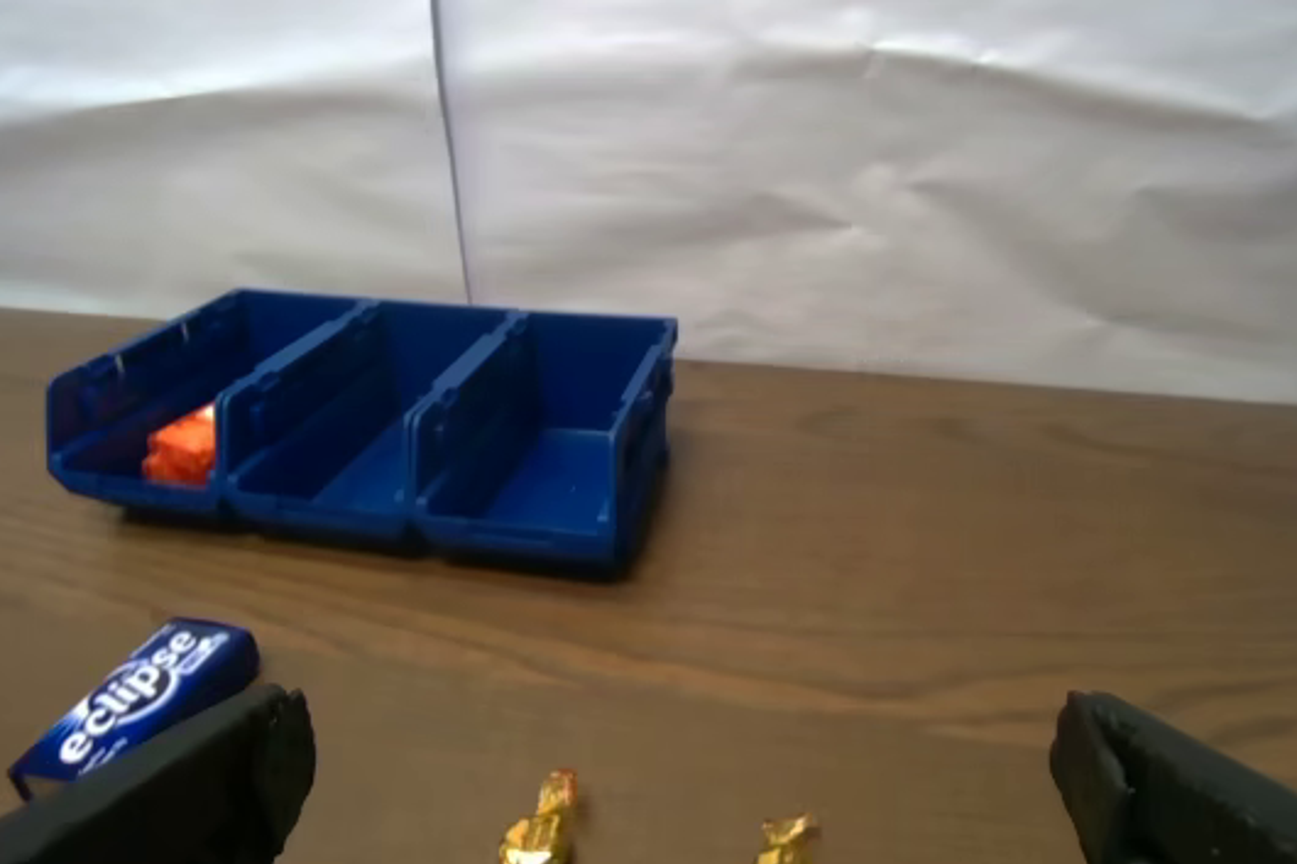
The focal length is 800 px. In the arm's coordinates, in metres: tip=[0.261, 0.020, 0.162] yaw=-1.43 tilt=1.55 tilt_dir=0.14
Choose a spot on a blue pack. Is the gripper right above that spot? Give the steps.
Blue pack: pixel (133, 698)
Spot straight below the gripper: below the picture
Error right in the picture ≈ -0.200 m
Error up in the picture ≈ 0.128 m
Picture right, in the arm's axes = (cos(yaw), sin(yaw)) = (cos(-1.43), sin(-1.43)) = (0.140, -0.990)
Picture up, in the arm's axes = (-sin(yaw), cos(yaw)) = (0.990, 0.140)
Move = error right × picture right + error up × picture up = -0.200 × (0.140, -0.990) + 0.128 × (0.990, 0.140) = (0.099, 0.216) m
New position = tip + move = (0.261, 0.020) + (0.099, 0.216) = (0.360, 0.236) m
Distance to move = √(0.099² + 0.216²) = 0.238 m
Lined up (within 0.02 m)? 0.238 ≥ 0.02, so no
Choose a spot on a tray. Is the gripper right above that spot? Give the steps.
Tray: pixel (524, 529)
Spot straight below the gripper: below the picture
Error right in the picture ≈ -0.080 m
Error up in the picture ≈ 0.234 m
Picture right, in the arm's axes = (cos(yaw), sin(yaw)) = (cos(-1.43), sin(-1.43)) = (0.140, -0.990)
Picture up, in the arm's axes = (-sin(yaw), cos(yaw)) = (0.990, 0.140)
Move = error right × picture right + error up × picture up = -0.080 × (0.140, -0.990) + 0.234 × (0.990, 0.140) = (0.220, 0.112) m
New position = tip + move = (0.261, 0.020) + (0.220, 0.112) = (0.481, 0.132) m
Distance to move = √(0.220² + 0.112²) = 0.247 m
Lined up (within 0.02 m)? 0.247 ≥ 0.02, so no
